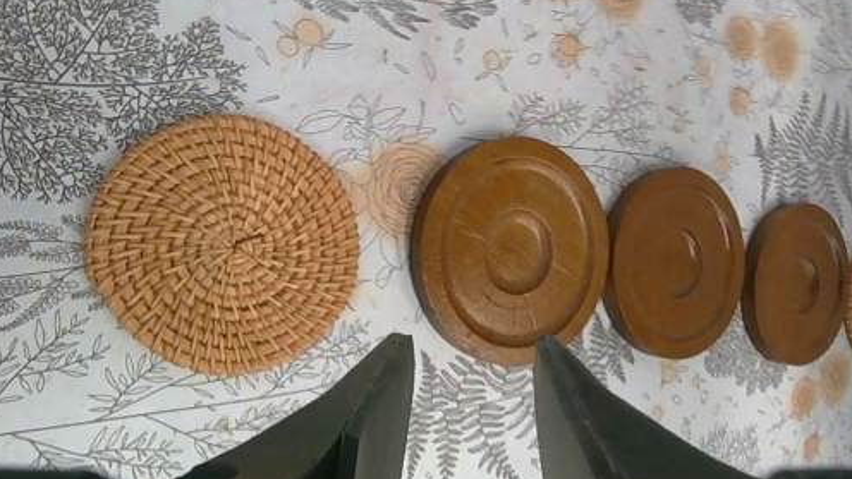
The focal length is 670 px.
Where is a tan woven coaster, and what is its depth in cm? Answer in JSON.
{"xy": [225, 248], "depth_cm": 25.1}
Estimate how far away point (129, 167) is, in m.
0.232
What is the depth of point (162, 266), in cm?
24.0
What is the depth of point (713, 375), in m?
0.413
